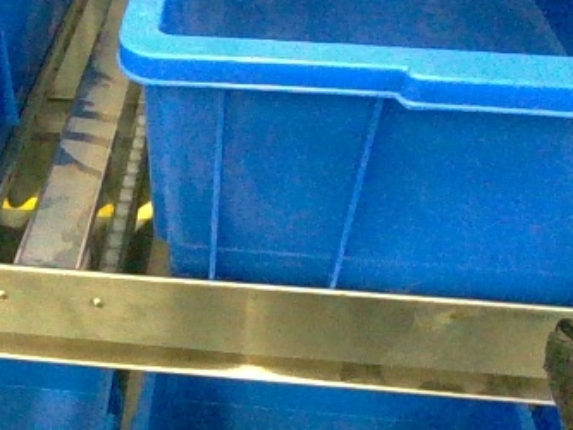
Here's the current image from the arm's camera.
**Give the pixel coordinates of a metal rail.**
<191, 312>

**Guess how far the spot at pixel <381, 274> is from the lens.**
Maybe 38.2 cm.

